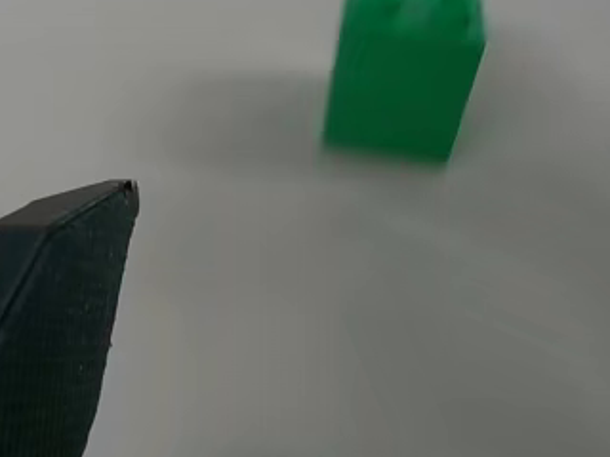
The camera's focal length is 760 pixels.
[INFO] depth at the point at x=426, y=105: 6.6 in
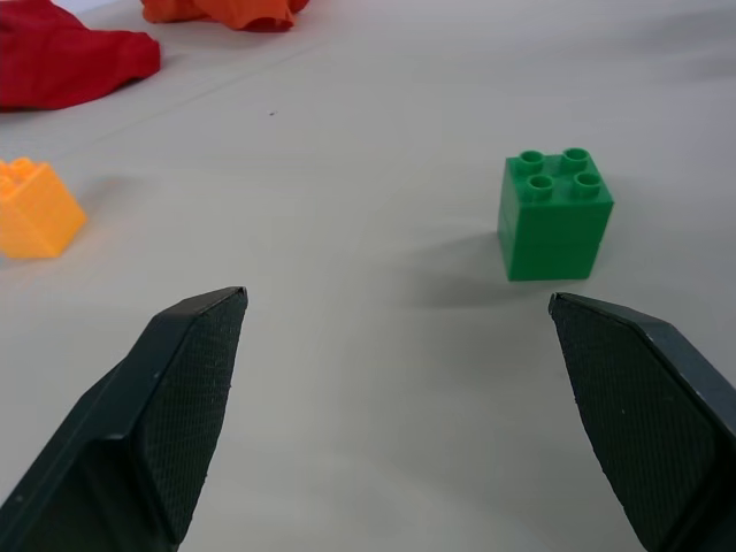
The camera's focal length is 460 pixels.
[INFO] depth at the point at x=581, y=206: 6.2 in
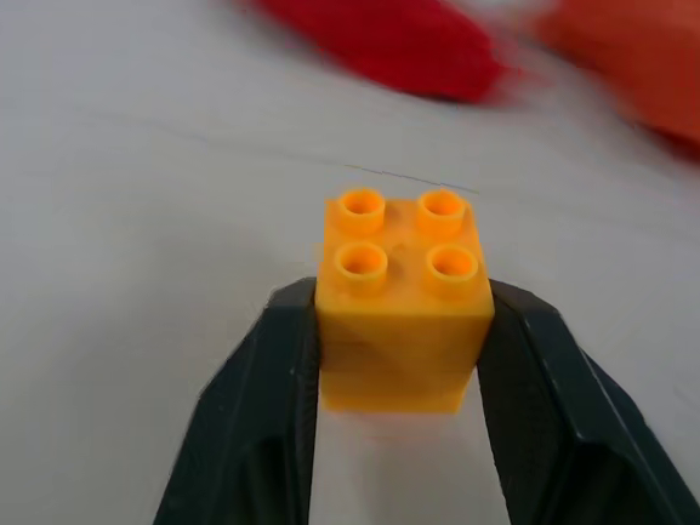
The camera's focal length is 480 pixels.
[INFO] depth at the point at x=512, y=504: 2.8 in
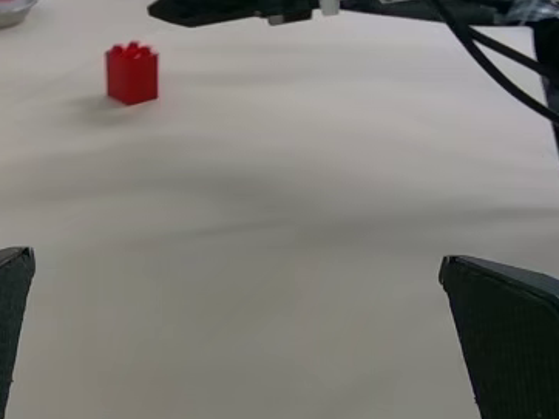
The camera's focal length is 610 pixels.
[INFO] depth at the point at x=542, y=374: 3.1 in
